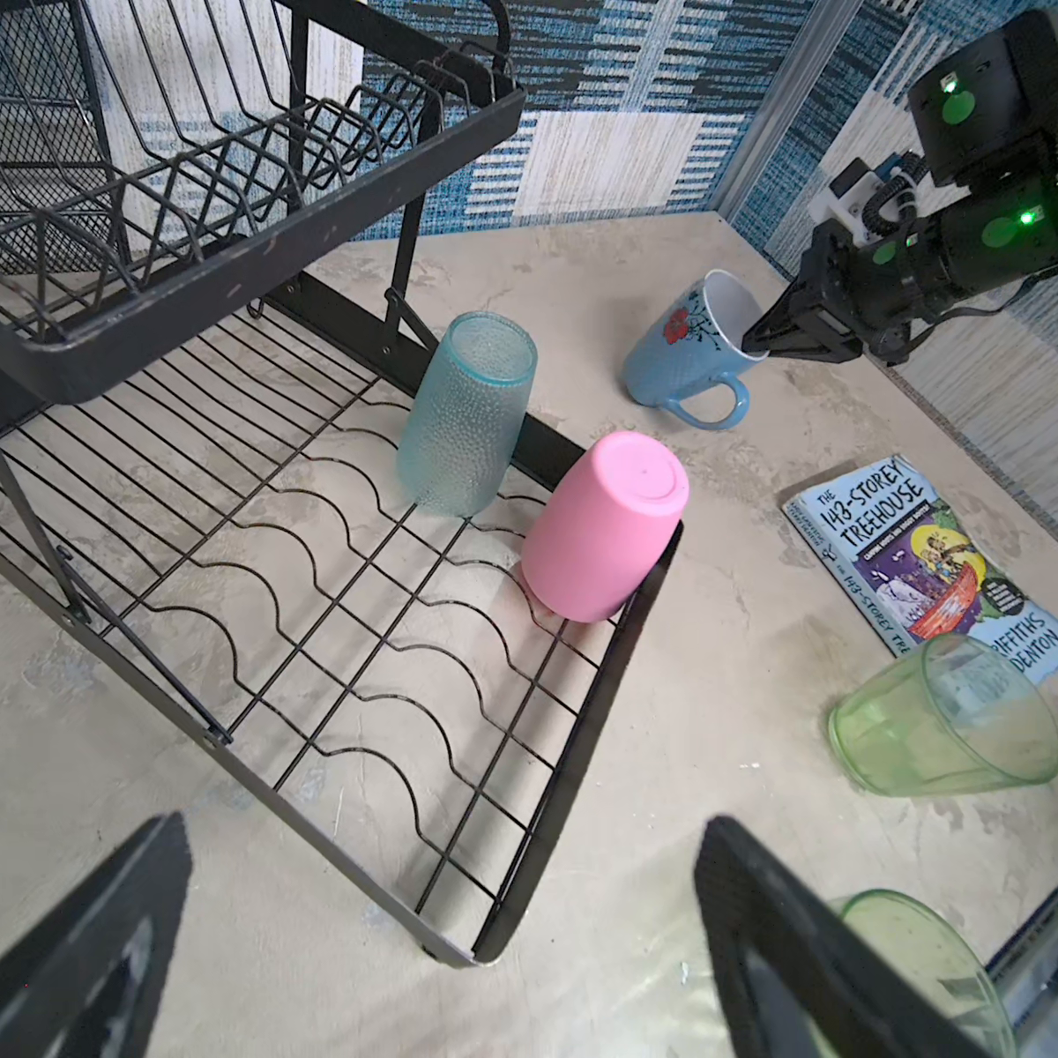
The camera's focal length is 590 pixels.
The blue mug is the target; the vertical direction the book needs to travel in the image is up.
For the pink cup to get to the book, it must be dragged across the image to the right.
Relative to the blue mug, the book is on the right in the image.
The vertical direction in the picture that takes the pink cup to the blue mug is up.
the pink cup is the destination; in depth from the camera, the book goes closer
